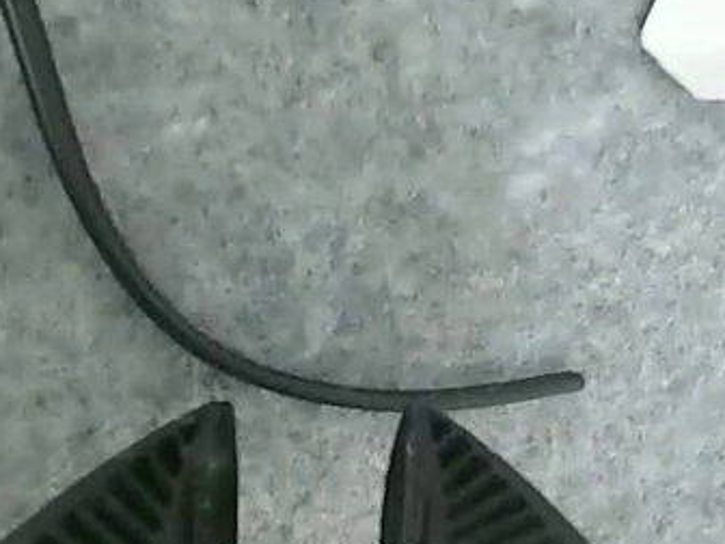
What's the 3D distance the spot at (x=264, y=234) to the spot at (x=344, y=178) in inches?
0.6in
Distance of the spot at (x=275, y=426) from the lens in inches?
5.8in
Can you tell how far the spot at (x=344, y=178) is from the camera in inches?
5.9in
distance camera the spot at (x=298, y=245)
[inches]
5.8in
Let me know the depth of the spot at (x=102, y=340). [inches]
5.3in
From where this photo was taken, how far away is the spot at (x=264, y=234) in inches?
5.7in
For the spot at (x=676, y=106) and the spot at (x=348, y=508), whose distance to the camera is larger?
the spot at (x=676, y=106)
